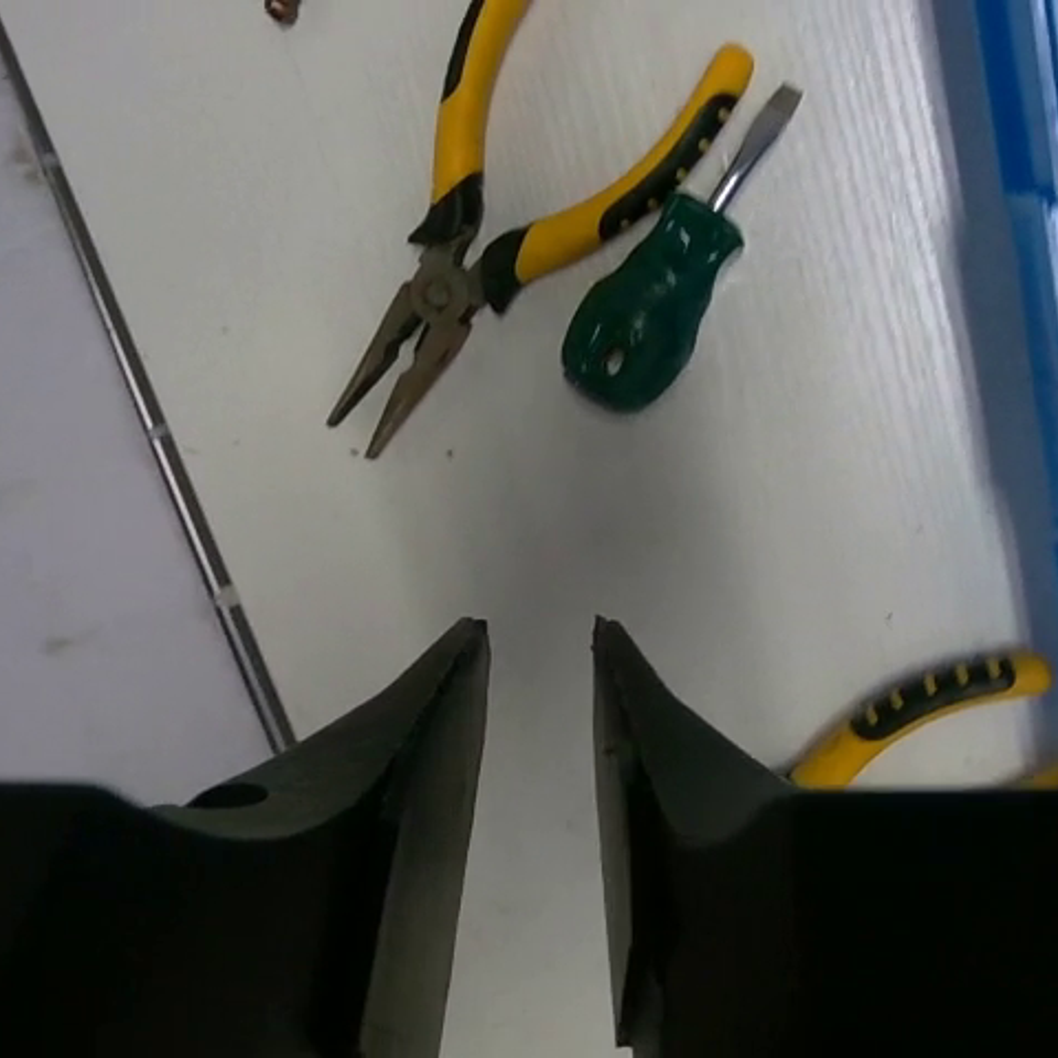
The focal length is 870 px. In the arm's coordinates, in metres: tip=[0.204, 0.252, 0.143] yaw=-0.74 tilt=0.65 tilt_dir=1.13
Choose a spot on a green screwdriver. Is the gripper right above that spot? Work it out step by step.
Green screwdriver: at (642, 336)
Spot straight below the gripper: (647, 485)
Offset right in the picture: about 0.001 m
Offset up in the picture: about 0.047 m
Picture right, in the arm's axes = (cos(yaw), sin(yaw)) = (cos(-0.74), sin(-0.74)) = (0.738, -0.674)
Picture up, in the arm's axes = (-sin(yaw), cos(yaw)) = (0.674, 0.738)
Move = offset right * picture right + offset up * picture up = 0.001 * (0.738, -0.674) + 0.047 * (0.674, 0.738) = (0.032, 0.034) m
New position = tip + move = (0.204, 0.252) + (0.032, 0.034) = (0.236, 0.286) m
Length of the move = sqrt(0.032^2 + 0.034^2) = 0.047 m
Lined up (within 0.02 m)? 0.047 >= 0.02, so no
